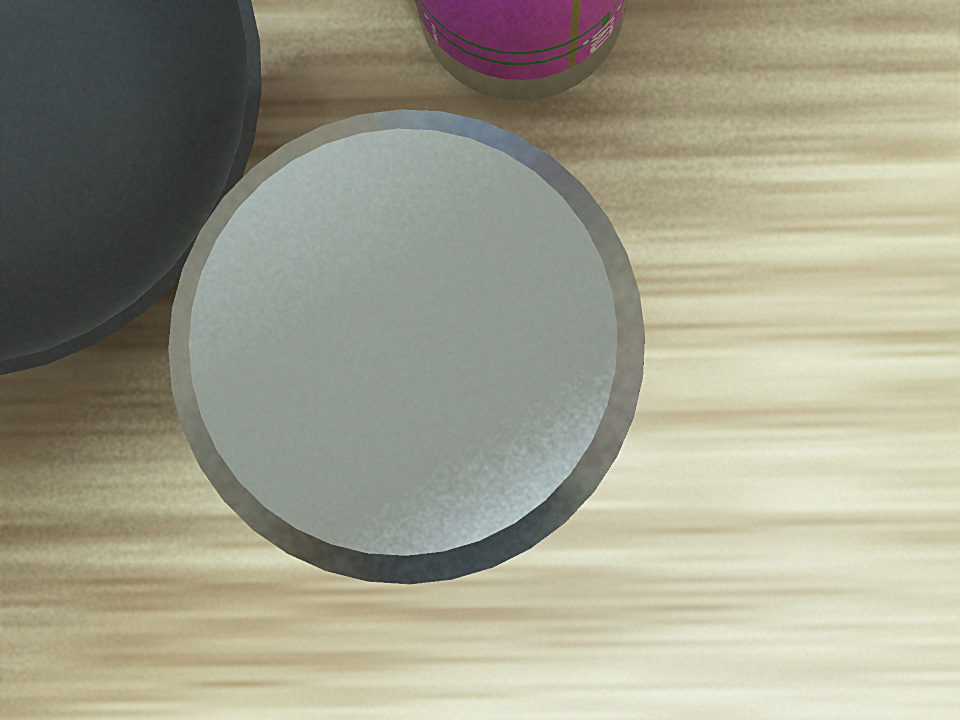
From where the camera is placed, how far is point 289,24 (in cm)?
29.6

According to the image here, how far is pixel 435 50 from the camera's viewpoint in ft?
0.94

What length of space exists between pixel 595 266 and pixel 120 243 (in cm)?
15.9

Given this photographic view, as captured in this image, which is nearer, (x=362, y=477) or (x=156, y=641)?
(x=362, y=477)

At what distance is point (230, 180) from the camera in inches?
10.13

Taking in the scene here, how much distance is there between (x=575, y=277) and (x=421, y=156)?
2.7 cm

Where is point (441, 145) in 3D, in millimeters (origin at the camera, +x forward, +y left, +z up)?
(165, 5, 29)

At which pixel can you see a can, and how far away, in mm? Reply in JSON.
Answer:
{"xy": [406, 346], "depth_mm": 162}

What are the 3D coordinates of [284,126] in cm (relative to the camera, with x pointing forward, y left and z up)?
(29.3, 4.7, 5.7)

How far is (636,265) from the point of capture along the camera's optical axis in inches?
11.24

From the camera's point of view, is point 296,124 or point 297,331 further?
point 296,124

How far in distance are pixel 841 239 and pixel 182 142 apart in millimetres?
157

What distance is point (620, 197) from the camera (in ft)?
0.94

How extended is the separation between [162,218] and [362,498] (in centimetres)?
14.5

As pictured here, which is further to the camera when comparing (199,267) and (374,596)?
(374,596)

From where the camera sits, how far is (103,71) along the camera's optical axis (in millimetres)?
293

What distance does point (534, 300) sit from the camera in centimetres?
16.2

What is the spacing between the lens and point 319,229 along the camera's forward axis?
16.5 cm
